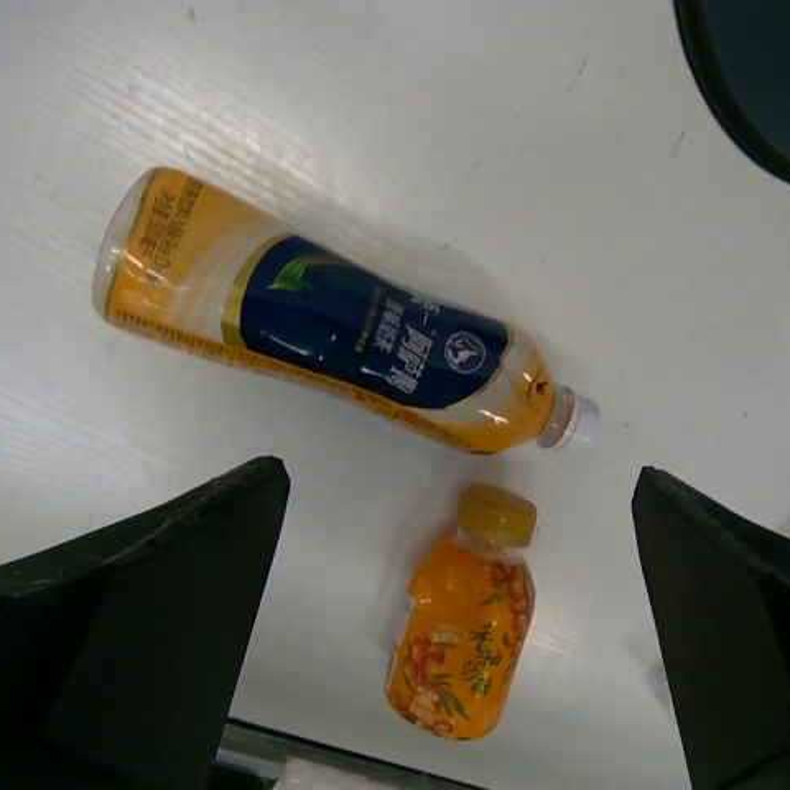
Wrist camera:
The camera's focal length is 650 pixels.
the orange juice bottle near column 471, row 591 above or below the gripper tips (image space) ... below
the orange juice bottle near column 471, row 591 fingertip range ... 17.3cm
